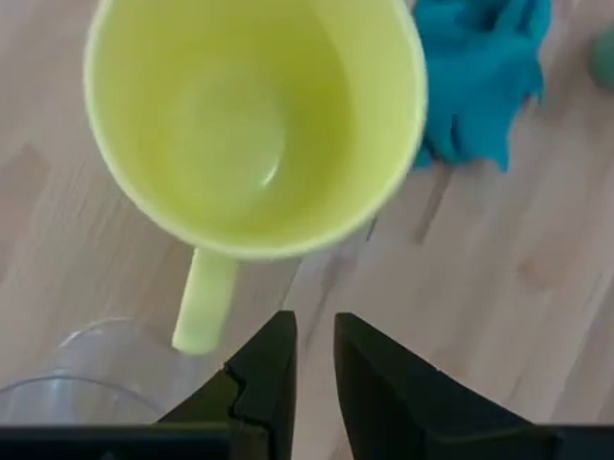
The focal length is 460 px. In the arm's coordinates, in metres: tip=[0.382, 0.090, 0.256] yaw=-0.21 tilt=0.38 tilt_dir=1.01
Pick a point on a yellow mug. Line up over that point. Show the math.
Yellow mug: at (314, 91)
Where the gripper would land: (245, 278)
Gap right in the picture ≈ 0.007 m
Gap up in the picture ≈ 0.071 m
Picture right, in the arm's axes = (cos(yaw), sin(yaw)) = (cos(-0.21), sin(-0.21)) = (0.978, -0.208)
Picture up, in the arm's axes = (-sin(yaw), cos(yaw)) = (0.208, 0.978)
Move = gap right · picture right + gap up · picture up = 0.007 · (0.978, -0.208) + 0.071 · (0.208, 0.978) = (0.022, 0.068) m
Target = tip + move = (0.382, 0.090) + (0.022, 0.068) = (0.404, 0.158) m
Length of the move = √(0.022² + 0.068²) = 0.071 m
Lined up before moving (within 0.02 m)? 0.071 ≥ 0.02, so no
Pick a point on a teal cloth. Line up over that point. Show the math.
Teal cloth: at (483, 28)
Where the gripper would land: (245, 278)
Gap right in the picture ≈ 0.167 m
Gap up in the picture ≈ 0.181 m
Picture right, in the arm's axes = (cos(yaw), sin(yaw)) = (cos(-0.21), sin(-0.21)) = (0.978, -0.208)
Picture up, in the arm's axes = (-sin(yaw), cos(yaw)) = (0.208, 0.978)
Move = gap right · picture right + gap up · picture up = 0.167 · (0.978, -0.208) + 0.181 · (0.208, 0.978) = (0.201, 0.142) m
Target = tip + move = (0.382, 0.090) + (0.201, 0.142) = (0.583, 0.232) m
Length of the move = √(0.201² + 0.142²) = 0.246 m
Lined up before moving (within 0.02 m)? 0.246 ≥ 0.02, so no
